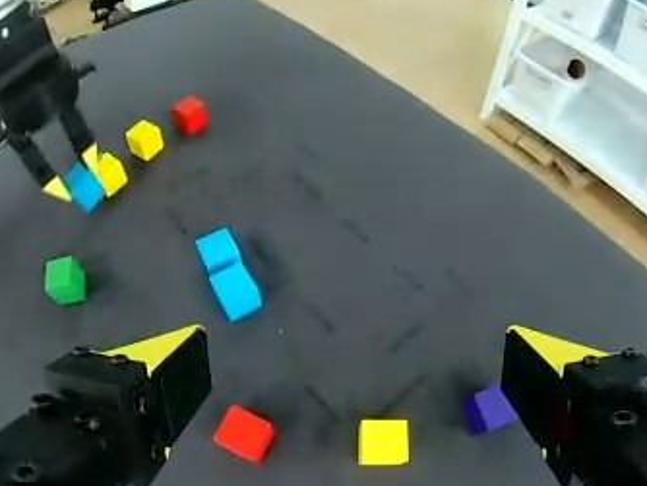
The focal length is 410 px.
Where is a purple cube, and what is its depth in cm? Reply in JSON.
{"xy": [489, 411], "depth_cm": 24.7}
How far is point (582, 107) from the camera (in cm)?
159.3
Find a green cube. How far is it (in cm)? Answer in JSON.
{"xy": [62, 272], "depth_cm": 27.8}
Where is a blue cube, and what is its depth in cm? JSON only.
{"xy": [235, 289], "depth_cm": 29.9}
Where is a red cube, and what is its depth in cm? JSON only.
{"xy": [245, 434], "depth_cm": 22.3}
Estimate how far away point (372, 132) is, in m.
0.486
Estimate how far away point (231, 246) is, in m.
0.323
